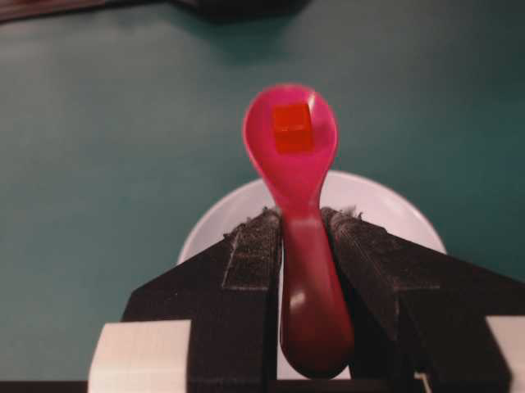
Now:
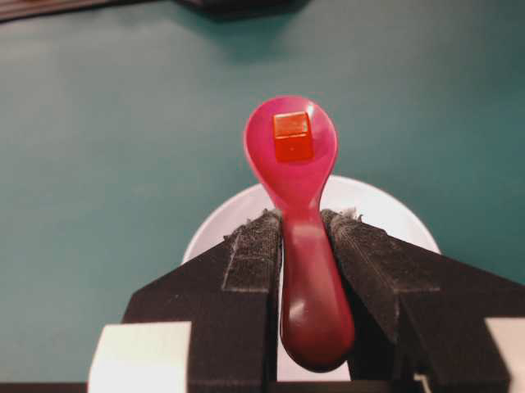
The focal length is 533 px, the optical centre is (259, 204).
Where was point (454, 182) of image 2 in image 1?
[457, 182]
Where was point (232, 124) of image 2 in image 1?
[230, 124]
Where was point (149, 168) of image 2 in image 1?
[145, 168]
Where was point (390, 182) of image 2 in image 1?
[391, 182]
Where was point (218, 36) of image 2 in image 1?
[216, 37]
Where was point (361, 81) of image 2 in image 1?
[361, 81]
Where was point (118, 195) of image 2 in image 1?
[113, 195]
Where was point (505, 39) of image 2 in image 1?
[507, 40]
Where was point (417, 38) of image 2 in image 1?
[418, 38]
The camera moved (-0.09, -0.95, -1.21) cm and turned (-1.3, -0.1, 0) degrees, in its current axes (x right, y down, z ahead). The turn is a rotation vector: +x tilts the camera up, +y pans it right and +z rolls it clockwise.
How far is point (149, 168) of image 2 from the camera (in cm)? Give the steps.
In image 1: (145, 168)
Lens distortion: small
Corrected for the turn = (145, 168) rotated by (1.3, 0.1, 0) degrees = (146, 156)
Parallax in y = 156 - 168 = -12 px
Pixels from centre = 156 - 204 = -48 px
Depth = (focal length * move down - pixels from centre * move ahead) / parallax = (533 * (-0.95) - (-48) * (-1.21)) / (-12) = (-506.35 - 58.08) / (-12) = -564.43 / (-12) = 47.0 cm
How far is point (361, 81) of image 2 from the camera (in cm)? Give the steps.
In image 1: (361, 81)
Lens distortion: small
Corrected for the turn = (361, 81) rotated by (1.3, 0.1, 0) degrees = (363, 68)
Parallax in y = 68 - 81 = -13 px
Pixels from centre = 68 - 204 = -136 px
Depth = (focal length * move down - pixels from centre * move ahead) / parallax = (533 * (-0.95) - (-136) * (-1.21)) / (-13) = (-506.35 - 164.56) / (-13) = -670.91 / (-13) = 51.6 cm
